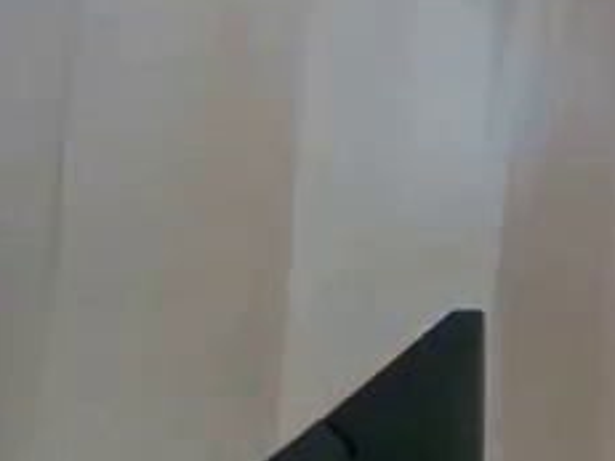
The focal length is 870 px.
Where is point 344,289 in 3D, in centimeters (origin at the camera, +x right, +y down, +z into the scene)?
(0.8, 1.2, 18.0)

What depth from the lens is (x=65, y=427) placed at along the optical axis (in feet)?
0.589

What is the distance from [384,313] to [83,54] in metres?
0.077

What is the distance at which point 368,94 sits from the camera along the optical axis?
0.586ft

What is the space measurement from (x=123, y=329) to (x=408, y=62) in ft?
0.252

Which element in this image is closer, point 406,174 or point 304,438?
point 304,438

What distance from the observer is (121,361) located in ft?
0.589

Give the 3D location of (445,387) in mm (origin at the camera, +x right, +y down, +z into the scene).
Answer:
(13, 15, 82)

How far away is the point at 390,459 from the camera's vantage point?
69 mm

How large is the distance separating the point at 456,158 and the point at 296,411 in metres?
0.061

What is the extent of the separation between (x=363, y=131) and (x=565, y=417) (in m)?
0.075

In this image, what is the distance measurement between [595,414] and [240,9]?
0.370 ft

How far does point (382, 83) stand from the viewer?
0.586 ft

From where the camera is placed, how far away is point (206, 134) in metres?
0.178

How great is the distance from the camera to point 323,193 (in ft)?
0.587

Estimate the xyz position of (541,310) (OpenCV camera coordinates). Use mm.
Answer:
(50, 17, 180)

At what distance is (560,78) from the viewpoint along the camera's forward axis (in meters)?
0.179

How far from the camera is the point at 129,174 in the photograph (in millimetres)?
178

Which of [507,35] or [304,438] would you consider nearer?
[304,438]

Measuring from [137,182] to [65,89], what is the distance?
0.022 m
